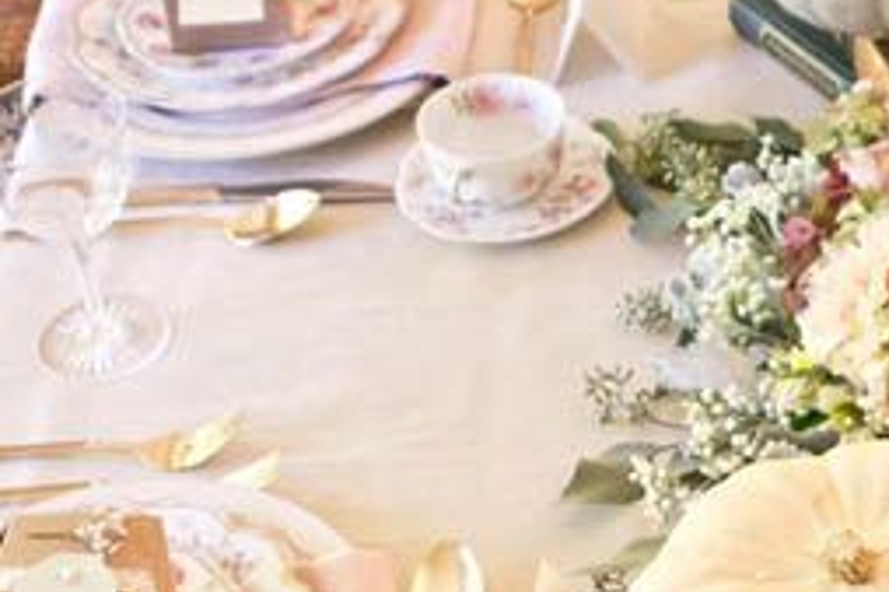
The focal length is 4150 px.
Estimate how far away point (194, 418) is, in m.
2.578
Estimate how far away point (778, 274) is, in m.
2.522
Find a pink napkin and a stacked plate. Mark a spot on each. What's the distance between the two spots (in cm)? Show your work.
Pink napkin: at (397, 61), depth ≈ 282.3 cm
Stacked plate: at (264, 78), depth ≈ 281.4 cm
Offset in the image plane ≈ 9.0 cm
Depth offset = 282.3 - 281.4 = 0.9 cm
Straight-line distance = sqrt(offset in the image plane^2 + depth offset^2) = sqrt(9.0^2 + 0.9^2) = 9.0 cm
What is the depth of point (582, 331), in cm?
262.9
